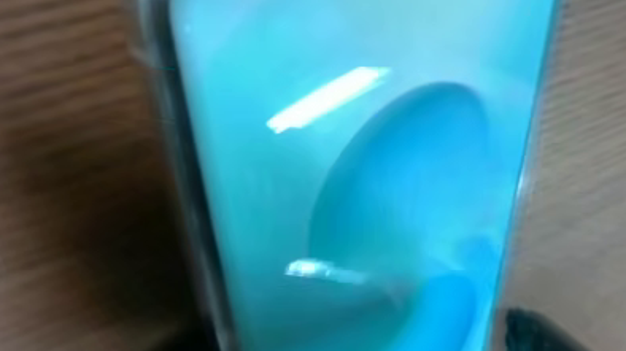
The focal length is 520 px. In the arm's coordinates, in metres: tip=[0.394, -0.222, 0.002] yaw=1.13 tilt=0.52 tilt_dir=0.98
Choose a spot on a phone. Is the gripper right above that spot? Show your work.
Phone: pixel (348, 8)
Going straight down, the gripper lands at: (361, 317)
Offset right in the image ≈ -0.001 m
Offset up in the image ≈ 0.059 m
Image right, in the arm's axes = (cos(yaw), sin(yaw)) = (cos(1.13), sin(1.13)) = (0.427, 0.904)
Image up, in the arm's axes = (-sin(yaw), cos(yaw)) = (-0.904, 0.427)
Move = offset right × image right + offset up × image up = -0.001 × (0.427, 0.904) + 0.059 × (-0.904, 0.427) = (-0.054, 0.024) m
Goal = tip + move = (0.394, -0.222) + (-0.054, 0.024) = (0.340, -0.198) m
Distance to move = √((-0.054)² + 0.024²) = 0.059 m
Lined up (within 0.02 m)? 0.059 ≥ 0.02, so no
